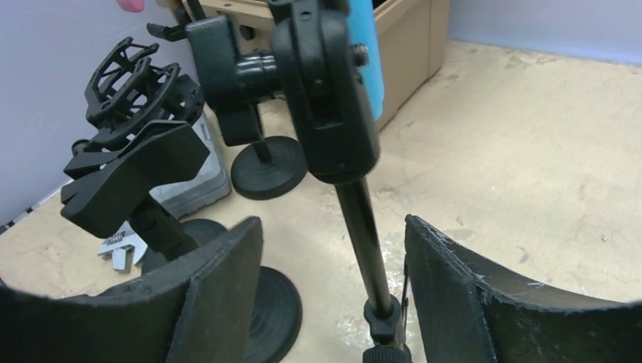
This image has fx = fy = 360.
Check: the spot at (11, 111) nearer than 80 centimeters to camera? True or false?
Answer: true
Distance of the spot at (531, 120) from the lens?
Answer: The camera is 45.5 centimeters from the spot at (531, 120).
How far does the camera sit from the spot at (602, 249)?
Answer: 32.5 centimeters from the camera.
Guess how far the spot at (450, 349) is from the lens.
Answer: 9.0 centimeters or so.
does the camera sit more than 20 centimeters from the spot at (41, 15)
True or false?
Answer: true
